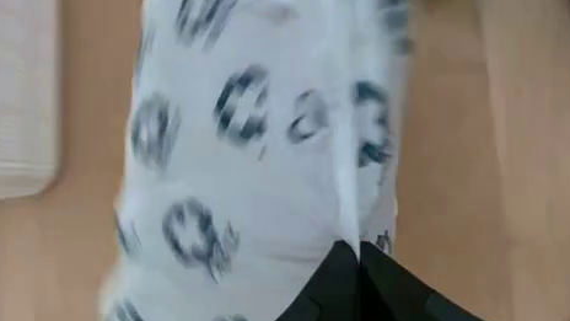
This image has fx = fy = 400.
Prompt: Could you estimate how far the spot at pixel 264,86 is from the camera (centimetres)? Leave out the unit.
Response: 12.7

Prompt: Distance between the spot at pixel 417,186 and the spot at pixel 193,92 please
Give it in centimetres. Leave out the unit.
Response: 13.4

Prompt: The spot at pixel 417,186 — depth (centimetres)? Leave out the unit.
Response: 21.5

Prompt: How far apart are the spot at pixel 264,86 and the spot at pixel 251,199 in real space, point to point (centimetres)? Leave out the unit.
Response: 3.5

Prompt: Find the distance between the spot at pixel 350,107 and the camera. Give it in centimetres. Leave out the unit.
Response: 11.7

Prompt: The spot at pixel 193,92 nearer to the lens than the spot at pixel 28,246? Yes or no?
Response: Yes.

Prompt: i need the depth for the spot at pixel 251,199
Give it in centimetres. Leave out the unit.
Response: 12.4

